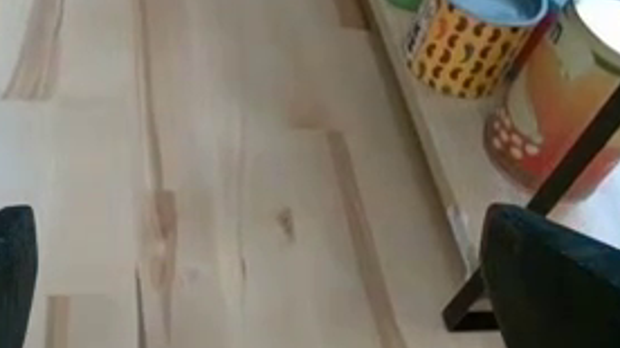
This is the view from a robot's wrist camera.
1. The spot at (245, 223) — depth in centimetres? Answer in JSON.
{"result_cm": 40.5}
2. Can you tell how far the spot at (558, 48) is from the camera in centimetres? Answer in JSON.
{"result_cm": 36.0}
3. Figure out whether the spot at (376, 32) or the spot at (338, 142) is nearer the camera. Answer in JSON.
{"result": "spot at (338, 142)"}
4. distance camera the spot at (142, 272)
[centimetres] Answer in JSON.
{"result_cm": 37.0}
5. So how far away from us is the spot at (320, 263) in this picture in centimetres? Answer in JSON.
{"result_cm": 40.1}
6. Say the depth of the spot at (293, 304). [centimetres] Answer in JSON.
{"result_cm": 38.1}
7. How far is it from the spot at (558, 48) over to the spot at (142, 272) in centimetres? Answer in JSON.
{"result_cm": 23.0}
